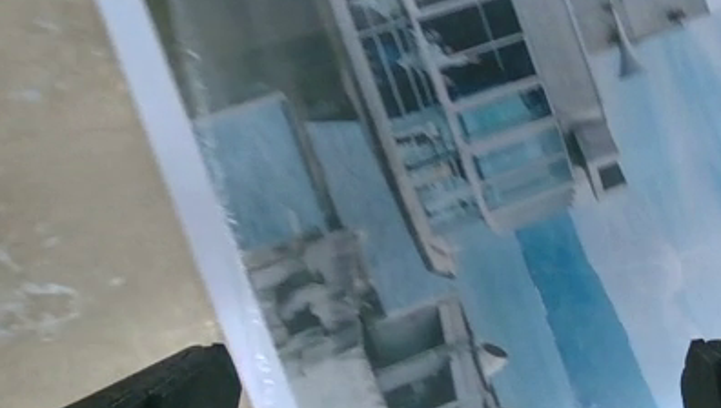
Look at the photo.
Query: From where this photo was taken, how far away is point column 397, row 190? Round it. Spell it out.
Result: Eleven inches.
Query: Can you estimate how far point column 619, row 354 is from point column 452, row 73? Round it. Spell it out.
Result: Five inches.
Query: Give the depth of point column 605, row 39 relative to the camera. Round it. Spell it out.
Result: Eleven inches.
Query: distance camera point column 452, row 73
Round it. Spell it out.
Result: Eleven inches.
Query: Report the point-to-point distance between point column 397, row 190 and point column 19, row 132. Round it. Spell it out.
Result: Five inches.
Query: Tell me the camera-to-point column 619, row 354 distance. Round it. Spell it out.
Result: Eleven inches.
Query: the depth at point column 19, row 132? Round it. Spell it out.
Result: Eleven inches.
